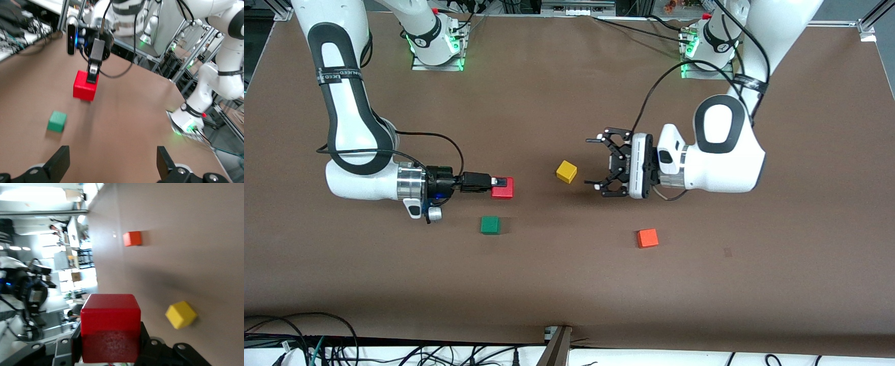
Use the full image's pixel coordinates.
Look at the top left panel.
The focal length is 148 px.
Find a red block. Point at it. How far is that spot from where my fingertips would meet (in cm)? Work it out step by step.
Where the fingertips would meet: pixel (113, 149), depth ≈ 16.4 cm
Red block: pixel (85, 85), depth ≈ 39.1 cm
Forward = object depth - fingertip depth = 39.1 - 16.4 = 22.7 cm
Right of the fingertips ≈ -8.8 cm
Down from the fingertips ≈ -8.1 cm
Total distance = √(forward² + right² + down²) = √(22.7² + (-8.8)² + (-8.1)²) = 25.7 cm
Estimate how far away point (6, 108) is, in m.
0.51
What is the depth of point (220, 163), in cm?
81.0
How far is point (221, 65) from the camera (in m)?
0.75
